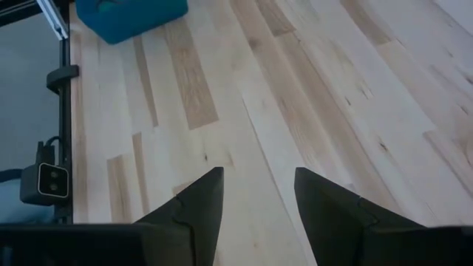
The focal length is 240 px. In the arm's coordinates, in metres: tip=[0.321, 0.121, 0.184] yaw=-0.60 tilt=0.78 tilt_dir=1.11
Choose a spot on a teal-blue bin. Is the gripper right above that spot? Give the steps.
Teal-blue bin: pixel (119, 18)
Where the gripper would land: (268, 215)
Error right in the picture ≈ -0.239 m
Error up in the picture ≈ 0.320 m
Picture right, in the arm's axes = (cos(yaw), sin(yaw)) = (cos(-0.60), sin(-0.60)) = (0.825, -0.565)
Picture up, in the arm's axes = (-sin(yaw), cos(yaw)) = (0.565, 0.825)
Move = error right × picture right + error up × picture up = -0.239 × (0.825, -0.565) + 0.320 × (0.565, 0.825) = (-0.016, 0.399) m
New position = tip + move = (0.321, 0.121) + (-0.016, 0.399) = (0.305, 0.520) m
Distance to move = √((-0.016)² + 0.399²) = 0.399 m
Lined up (within 0.02 m)? 0.399 ≥ 0.02, so no
